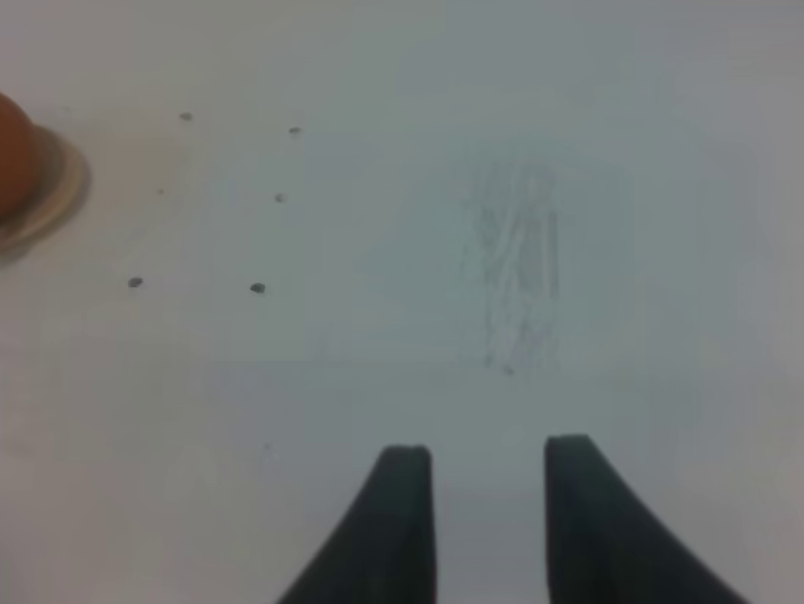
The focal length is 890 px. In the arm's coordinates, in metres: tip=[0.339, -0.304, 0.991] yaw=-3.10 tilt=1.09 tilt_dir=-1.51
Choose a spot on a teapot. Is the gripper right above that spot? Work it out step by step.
Teapot: pixel (2, 164)
Where the gripper would land: below the image
Offset right in the image ≈ -0.233 m
Offset up in the image ≈ 0.288 m
Image right, in the arm's axes = (cos(yaw), sin(yaw)) = (cos(-3.10), sin(-3.10)) = (-0.999, -0.042)
Image up, in the arm's axes = (-sin(yaw), cos(yaw)) = (0.042, -0.999)
Move = offset right · image right + offset up · image up = -0.233 · (-0.999, -0.042) + 0.288 · (0.042, -0.999) = (0.245, -0.278) m
Goal = tip + move = (0.339, -0.304) + (0.245, -0.278) = (0.584, -0.582) m
Distance to move = √(0.245² + (-0.278)²) = 0.371 m
Lined up (within 0.02 m)? 0.371 ≥ 0.02, so no
